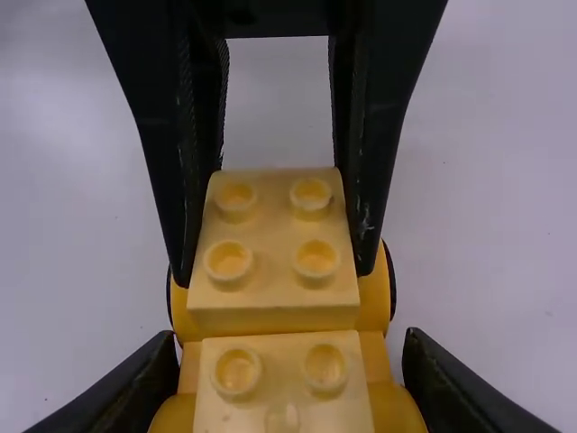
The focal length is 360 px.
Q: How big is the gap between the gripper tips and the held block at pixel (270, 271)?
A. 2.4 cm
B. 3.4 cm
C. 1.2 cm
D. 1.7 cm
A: B
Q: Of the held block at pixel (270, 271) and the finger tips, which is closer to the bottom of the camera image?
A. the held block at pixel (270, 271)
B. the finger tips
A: B
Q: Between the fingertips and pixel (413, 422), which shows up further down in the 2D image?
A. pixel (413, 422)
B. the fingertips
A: A
